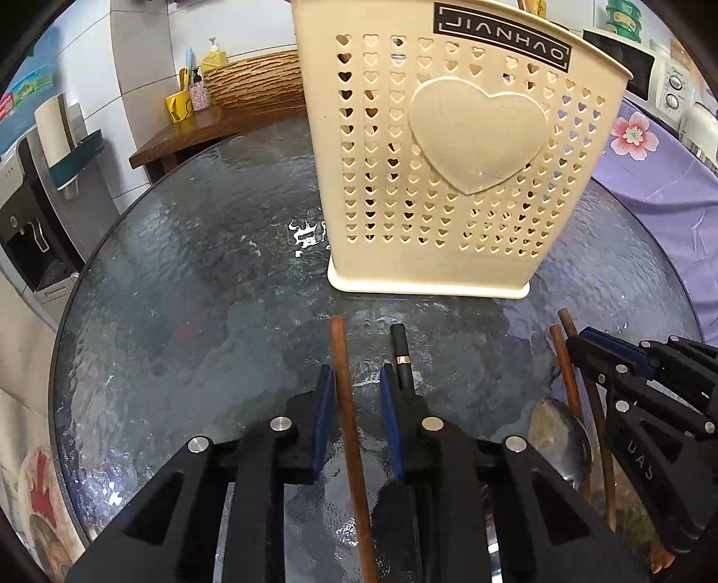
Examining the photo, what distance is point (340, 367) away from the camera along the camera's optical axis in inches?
5.39

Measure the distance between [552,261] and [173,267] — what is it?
1.026 feet

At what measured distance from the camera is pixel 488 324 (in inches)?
5.99

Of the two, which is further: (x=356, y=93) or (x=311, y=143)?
(x=311, y=143)

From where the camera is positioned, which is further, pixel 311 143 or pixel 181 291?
pixel 311 143

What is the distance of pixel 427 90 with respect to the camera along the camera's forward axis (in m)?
0.072

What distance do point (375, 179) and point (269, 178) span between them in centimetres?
20.9

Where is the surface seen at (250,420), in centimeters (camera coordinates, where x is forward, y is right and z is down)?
(12.0, -5.3, 5.9)

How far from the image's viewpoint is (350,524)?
9.0 cm

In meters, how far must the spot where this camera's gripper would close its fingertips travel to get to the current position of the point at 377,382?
0.012

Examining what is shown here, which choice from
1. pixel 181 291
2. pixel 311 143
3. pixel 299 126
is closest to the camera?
pixel 181 291

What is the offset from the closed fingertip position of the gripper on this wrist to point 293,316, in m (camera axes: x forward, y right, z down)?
(0.028, -0.038, -0.026)

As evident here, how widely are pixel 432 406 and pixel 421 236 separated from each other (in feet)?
0.275

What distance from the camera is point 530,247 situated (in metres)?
0.128

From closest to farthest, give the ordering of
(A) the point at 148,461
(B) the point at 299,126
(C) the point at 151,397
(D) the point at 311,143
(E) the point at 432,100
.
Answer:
(E) the point at 432,100 → (A) the point at 148,461 → (C) the point at 151,397 → (D) the point at 311,143 → (B) the point at 299,126

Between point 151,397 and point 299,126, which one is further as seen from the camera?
point 299,126

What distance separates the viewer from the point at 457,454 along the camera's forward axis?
0.063 metres

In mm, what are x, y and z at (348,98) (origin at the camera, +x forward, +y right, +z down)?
(79, -3, -72)

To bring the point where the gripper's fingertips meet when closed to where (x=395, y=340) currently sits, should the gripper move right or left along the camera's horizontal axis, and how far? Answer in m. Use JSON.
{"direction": "right", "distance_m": 0.020}

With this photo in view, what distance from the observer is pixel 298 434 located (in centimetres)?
7.6

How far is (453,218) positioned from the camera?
0.392 feet

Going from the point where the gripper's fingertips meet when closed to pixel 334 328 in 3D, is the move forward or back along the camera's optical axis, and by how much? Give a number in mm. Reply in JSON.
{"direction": "forward", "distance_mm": 21}

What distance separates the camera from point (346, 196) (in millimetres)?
115

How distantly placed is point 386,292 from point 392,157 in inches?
3.26

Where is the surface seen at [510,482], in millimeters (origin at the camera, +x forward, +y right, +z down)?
(51, 39, 46)

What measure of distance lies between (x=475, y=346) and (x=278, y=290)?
124 millimetres

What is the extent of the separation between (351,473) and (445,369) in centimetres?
7.0
